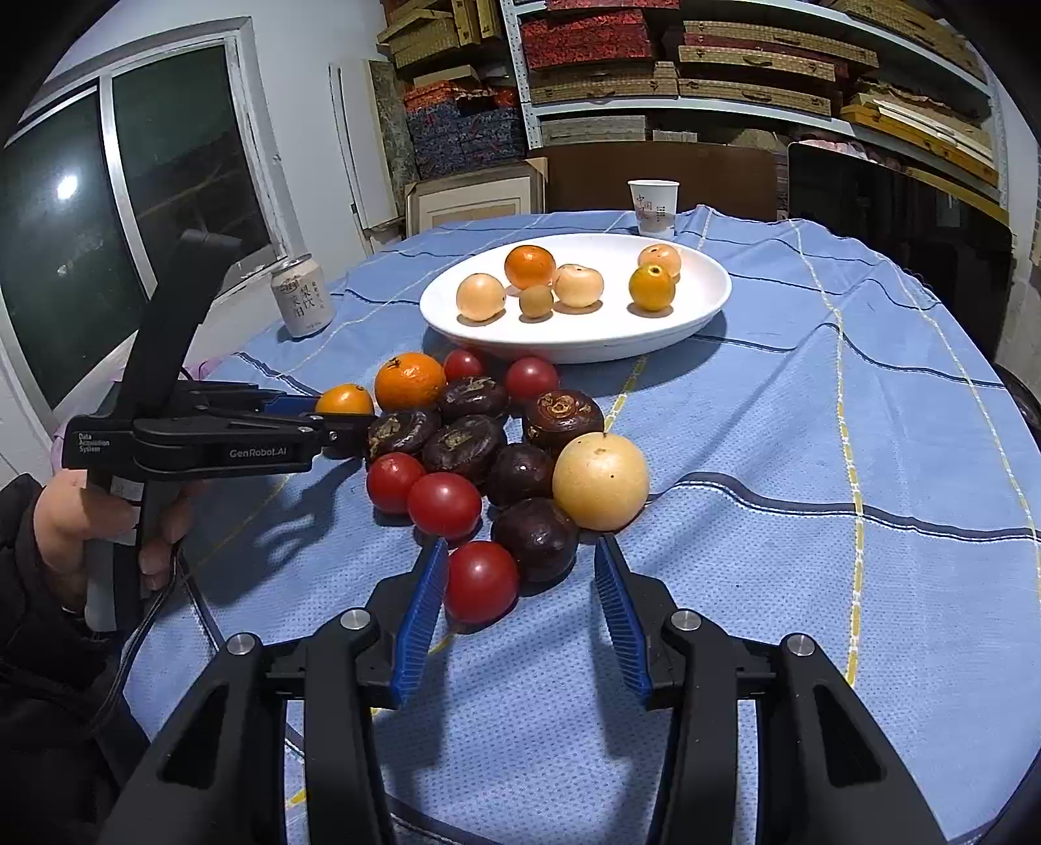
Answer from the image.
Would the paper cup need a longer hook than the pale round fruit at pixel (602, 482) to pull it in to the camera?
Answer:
Yes
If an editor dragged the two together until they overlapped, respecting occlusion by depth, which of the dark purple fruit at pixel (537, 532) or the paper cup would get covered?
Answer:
The paper cup
